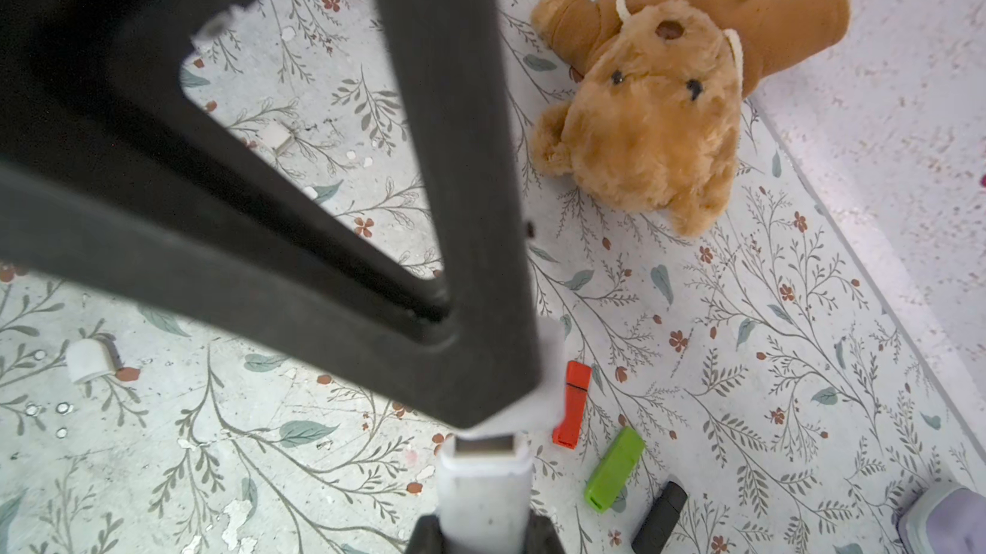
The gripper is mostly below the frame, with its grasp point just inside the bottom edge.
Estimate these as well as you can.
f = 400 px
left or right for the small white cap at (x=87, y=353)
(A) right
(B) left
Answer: B
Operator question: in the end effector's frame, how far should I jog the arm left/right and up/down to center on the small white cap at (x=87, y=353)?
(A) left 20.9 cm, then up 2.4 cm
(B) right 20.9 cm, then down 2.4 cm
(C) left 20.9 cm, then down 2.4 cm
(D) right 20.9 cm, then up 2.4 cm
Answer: C
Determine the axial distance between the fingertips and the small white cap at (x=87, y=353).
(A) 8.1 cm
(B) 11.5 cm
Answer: B
